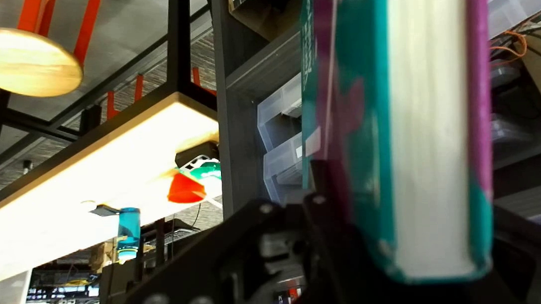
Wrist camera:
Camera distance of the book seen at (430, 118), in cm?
6.3 centimetres from the camera.
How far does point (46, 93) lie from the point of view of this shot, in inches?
Estimated at 55.8 inches.
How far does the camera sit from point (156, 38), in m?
Roughly 2.106 metres.
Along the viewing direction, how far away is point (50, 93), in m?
Estimated at 1.419 metres.
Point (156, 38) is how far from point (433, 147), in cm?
Just about 224.8 centimetres.
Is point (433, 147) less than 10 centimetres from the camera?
yes
